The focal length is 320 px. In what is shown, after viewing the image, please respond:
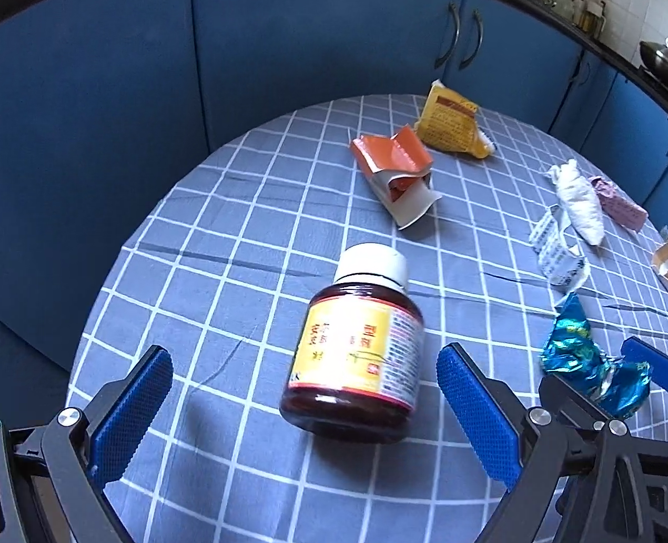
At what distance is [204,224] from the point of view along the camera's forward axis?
0.164 m

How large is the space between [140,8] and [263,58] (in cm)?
13.8

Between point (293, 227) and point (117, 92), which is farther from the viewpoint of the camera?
point (117, 92)

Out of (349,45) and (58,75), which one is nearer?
(58,75)

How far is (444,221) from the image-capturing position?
0.191 metres

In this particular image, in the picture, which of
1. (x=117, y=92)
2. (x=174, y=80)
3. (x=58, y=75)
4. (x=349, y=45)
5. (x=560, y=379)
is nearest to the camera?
(x=560, y=379)

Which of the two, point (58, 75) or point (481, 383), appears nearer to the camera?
point (481, 383)

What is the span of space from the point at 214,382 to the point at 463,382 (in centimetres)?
9.4

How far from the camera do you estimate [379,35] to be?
0.314 m

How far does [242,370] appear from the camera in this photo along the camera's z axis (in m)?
0.124

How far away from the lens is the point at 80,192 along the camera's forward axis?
0.249 meters

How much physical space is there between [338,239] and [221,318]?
73mm

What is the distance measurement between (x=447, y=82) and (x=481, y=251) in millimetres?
408

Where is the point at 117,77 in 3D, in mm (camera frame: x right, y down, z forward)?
(-182, -168, 195)

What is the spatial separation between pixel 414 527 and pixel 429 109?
262 mm

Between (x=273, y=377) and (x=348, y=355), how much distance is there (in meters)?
0.048

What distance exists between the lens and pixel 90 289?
0.344m

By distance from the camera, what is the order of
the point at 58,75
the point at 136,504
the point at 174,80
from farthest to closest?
1. the point at 174,80
2. the point at 58,75
3. the point at 136,504

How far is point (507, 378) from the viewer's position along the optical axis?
13.7cm

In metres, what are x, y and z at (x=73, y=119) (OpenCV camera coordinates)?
(-0.227, -0.135, 0.194)

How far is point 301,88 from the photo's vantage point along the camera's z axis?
323mm

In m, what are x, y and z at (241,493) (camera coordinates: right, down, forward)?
(-0.032, 0.083, 0.096)

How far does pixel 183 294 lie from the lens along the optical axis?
139 mm
